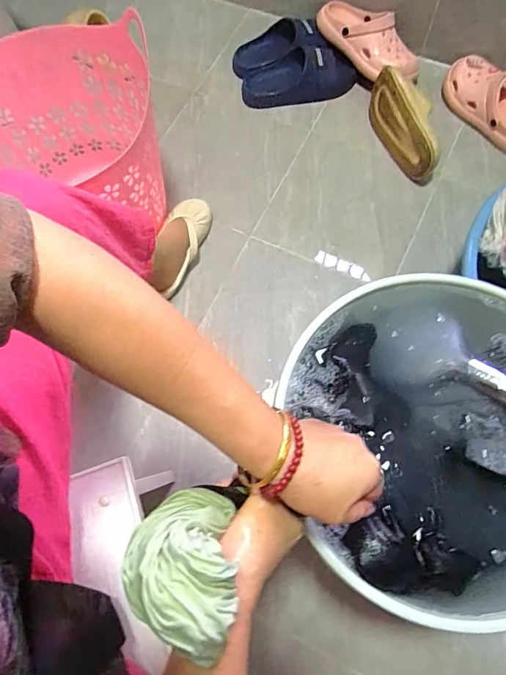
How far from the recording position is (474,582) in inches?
15.61

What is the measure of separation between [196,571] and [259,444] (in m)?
0.084

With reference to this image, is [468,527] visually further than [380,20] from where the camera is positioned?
No

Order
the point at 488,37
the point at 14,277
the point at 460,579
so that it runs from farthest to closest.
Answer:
the point at 488,37, the point at 460,579, the point at 14,277

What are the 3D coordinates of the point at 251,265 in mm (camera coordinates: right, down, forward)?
(-2, -150, 910)

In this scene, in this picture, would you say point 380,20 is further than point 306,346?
Yes

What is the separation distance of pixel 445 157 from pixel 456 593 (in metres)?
0.898

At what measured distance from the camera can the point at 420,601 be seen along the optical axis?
389 mm

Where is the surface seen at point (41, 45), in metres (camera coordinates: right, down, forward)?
(-0.366, -0.504, 0.748)

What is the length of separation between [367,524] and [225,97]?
102.8cm

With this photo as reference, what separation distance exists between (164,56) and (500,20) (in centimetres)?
77.9

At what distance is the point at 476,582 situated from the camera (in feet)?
1.300

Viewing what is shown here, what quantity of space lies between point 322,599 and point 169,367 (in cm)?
59.6

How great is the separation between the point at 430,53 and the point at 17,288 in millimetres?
1229

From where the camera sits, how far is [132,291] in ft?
0.843

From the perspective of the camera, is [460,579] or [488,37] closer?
[460,579]

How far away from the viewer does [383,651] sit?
65.9 centimetres

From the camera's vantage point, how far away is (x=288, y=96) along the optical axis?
105.3 cm

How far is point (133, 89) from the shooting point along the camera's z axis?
0.846 metres

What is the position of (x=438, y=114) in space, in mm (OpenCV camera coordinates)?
(425, -511, 993)

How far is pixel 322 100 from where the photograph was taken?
1058mm

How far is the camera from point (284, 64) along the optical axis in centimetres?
103.7

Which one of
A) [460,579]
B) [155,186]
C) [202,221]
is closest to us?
[460,579]
